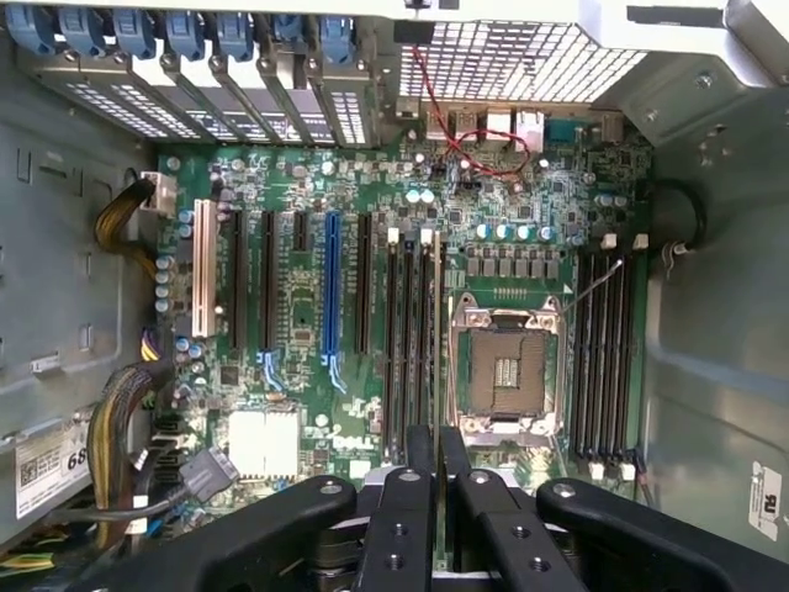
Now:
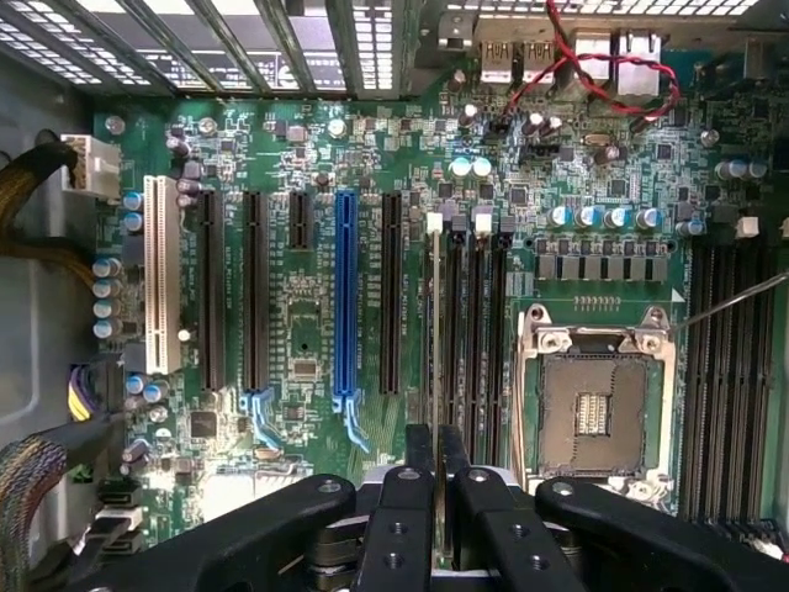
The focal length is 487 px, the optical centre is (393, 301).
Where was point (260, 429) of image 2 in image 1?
[270, 376]
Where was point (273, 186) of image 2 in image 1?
[282, 207]
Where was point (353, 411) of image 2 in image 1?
[335, 365]
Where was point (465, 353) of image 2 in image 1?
[415, 327]
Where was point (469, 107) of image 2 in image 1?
[418, 156]
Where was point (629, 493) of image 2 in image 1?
[532, 430]
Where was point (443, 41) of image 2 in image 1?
[398, 113]
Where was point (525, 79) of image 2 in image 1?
[457, 137]
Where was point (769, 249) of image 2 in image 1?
[629, 256]
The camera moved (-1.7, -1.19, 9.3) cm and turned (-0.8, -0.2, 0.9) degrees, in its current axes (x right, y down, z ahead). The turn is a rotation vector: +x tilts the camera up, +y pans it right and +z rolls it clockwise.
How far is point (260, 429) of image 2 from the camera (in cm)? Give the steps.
Match in image 1: (270, 376)
Lens distortion: small
With the camera's turn undone = (270, 376) rotated by (0.8, 0.2, -0.9) degrees = (273, 371)
Parallax in y = 371 - 429 = -58 px
Pixels from centre = 371 - 301 = 70 px
Depth = (focal length * move down - pixels from centre * move ahead) / parallax = (487 * (-1.19) - 70 * 9.3) / (-58) = (-579.53 - 651) / (-58) = -1230.53 / (-58) = 21.2 cm
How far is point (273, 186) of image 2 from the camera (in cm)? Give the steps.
Match in image 1: (282, 207)
Lens distortion: small
With the camera's turn undone = (282, 207) rotated by (0.8, 0.2, -0.9) degrees = (282, 202)
Parallax in y = 202 - 186 = 16 px
Pixels from centre = 202 - 301 = -99 px
Depth = (focal length * move down - pixels from centre * move ahead) / parallax = (487 * (-1.19) - (-99) * 9.3) / 16 = (-579.53 - (-920.7)) / 16 = 341.17 / 16 = 21.3 cm
